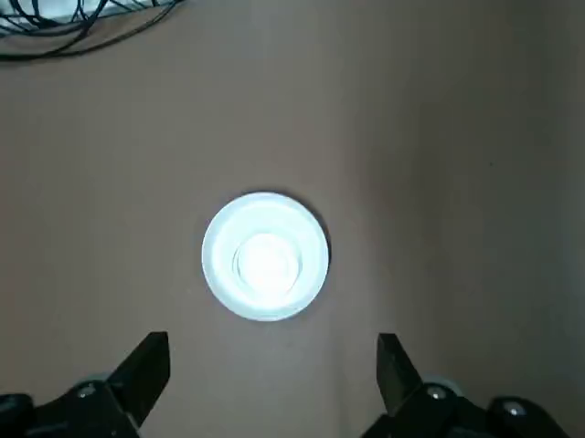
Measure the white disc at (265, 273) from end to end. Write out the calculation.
Actual size ≈ 18.6 cm
Edges: (265, 192), (265, 320)
Apparent size = 320 - 192 = 128 px
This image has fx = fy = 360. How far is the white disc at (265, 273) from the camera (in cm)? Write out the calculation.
Distance from the camera = focal length * actual size / apparent size = 360 * 18.6 / 128 = 52.3 cm
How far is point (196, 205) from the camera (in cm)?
53.6
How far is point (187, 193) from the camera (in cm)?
53.6
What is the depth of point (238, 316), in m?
0.539
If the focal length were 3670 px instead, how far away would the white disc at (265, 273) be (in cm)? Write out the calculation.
Distance from the camera = focal length * actual size / apparent size = 3670 * 18.6 / 128 = 533.3 cm
